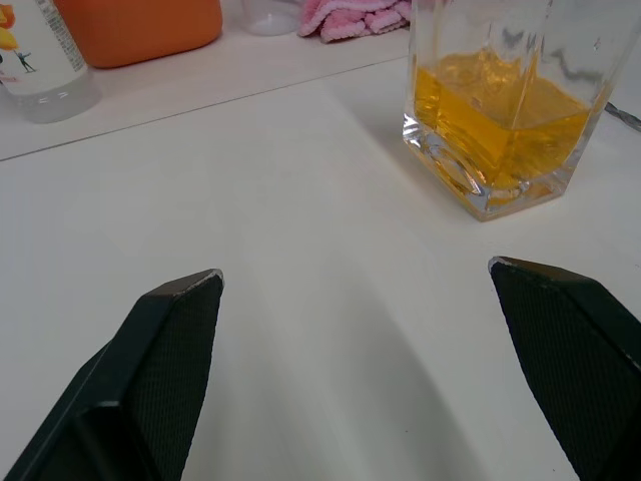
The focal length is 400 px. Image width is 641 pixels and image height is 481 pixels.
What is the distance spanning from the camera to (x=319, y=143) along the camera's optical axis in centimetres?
26.1

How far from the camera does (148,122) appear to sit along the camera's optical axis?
0.306m

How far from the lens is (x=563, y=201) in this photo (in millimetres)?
202

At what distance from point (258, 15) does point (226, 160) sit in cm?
21.8

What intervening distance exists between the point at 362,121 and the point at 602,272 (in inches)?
6.66

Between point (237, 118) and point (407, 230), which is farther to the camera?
point (237, 118)

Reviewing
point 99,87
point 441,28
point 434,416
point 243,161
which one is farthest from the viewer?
point 99,87

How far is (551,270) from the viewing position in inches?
3.37

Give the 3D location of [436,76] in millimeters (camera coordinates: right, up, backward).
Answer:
(62, 86, -210)

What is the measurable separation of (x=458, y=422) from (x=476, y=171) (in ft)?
0.397

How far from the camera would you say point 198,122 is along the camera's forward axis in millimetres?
297

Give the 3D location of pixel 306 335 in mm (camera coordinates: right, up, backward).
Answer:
(-5, -38, -160)

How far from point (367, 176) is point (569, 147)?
0.101 meters

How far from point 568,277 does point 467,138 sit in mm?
138

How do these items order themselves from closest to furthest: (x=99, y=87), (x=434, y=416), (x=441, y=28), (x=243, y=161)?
(x=434, y=416), (x=441, y=28), (x=243, y=161), (x=99, y=87)

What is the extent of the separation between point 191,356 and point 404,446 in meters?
0.084

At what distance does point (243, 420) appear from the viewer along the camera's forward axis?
13.6 centimetres

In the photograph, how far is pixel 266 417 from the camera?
137mm

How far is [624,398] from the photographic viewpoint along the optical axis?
6.0 cm

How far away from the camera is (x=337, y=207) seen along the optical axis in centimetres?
21.5

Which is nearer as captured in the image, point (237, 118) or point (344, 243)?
point (344, 243)

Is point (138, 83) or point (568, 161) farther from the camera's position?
point (138, 83)

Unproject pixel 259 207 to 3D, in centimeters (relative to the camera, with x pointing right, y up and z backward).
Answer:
(-3.2, 1.8, -21.9)
